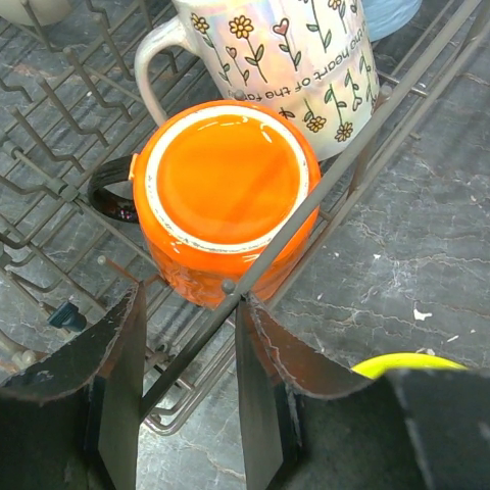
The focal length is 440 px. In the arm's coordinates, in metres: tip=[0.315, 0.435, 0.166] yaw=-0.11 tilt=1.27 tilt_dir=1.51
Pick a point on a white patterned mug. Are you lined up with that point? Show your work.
White patterned mug: at (283, 50)
Where the gripper would land, going straight down: (229, 357)
Error right in the image ≈ 0.041 m
Error up in the image ≈ 0.125 m
Image right, in the arm's axes = (cos(yaw), sin(yaw)) = (cos(-0.11), sin(-0.11)) = (0.994, -0.110)
Image up, in the arm's axes = (-sin(yaw), cos(yaw)) = (0.110, 0.994)
Move = error right * image right + error up * image up = 0.041 * (0.994, -0.110) + 0.125 * (0.110, 0.994) = (0.055, 0.120) m
Goal = tip + move = (0.315, 0.435) + (0.055, 0.120) = (0.370, 0.555) m
Distance to move = sqrt(0.055^2 + 0.120^2) = 0.132 m
Lined up (within 0.02 m)? 0.132 >= 0.02, so no
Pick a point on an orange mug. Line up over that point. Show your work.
Orange mug: at (224, 174)
Where the gripper would land, going straight down: (229, 357)
Error right in the image ≈ 0.010 m
Error up in the image ≈ 0.064 m
Image right, in the arm's axes = (cos(yaw), sin(yaw)) = (cos(-0.11), sin(-0.11)) = (0.994, -0.110)
Image up, in the arm's axes = (-sin(yaw), cos(yaw)) = (0.110, 0.994)
Move = error right * image right + error up * image up = 0.010 * (0.994, -0.110) + 0.064 * (0.110, 0.994) = (0.017, 0.063) m
Goal = tip + move = (0.315, 0.435) + (0.017, 0.063) = (0.332, 0.498) m
Distance to move = sqrt(0.017^2 + 0.063^2) = 0.065 m
Already lined up (within 0.02 m)? 0.065 >= 0.02, so no
